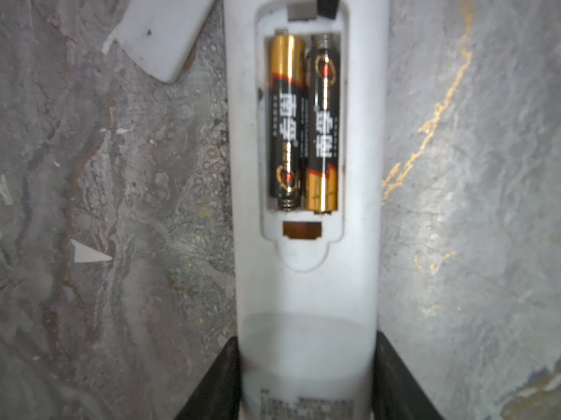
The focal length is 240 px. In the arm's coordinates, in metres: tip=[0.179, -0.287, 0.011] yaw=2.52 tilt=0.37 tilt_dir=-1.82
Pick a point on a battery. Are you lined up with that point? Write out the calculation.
Battery: pixel (325, 60)
Going straight down, the gripper lands at: (302, 350)
Error right in the picture ~ 0.009 m
Error up in the picture ~ 0.092 m
Picture right, in the arm's axes = (cos(yaw), sin(yaw)) = (cos(2.52), sin(2.52)) = (-0.813, 0.582)
Picture up, in the arm's axes = (-sin(yaw), cos(yaw)) = (-0.582, -0.813)
Move = error right * picture right + error up * picture up = 0.009 * (-0.813, 0.582) + 0.092 * (-0.582, -0.813) = (-0.061, -0.070) m
Goal = tip + move = (0.179, -0.287) + (-0.061, -0.070) = (0.118, -0.357) m
Distance to move = sqrt((-0.061)**2 + (-0.070)**2) = 0.093 m
Lined up (within 0.02 m)? 0.093 >= 0.02, so no
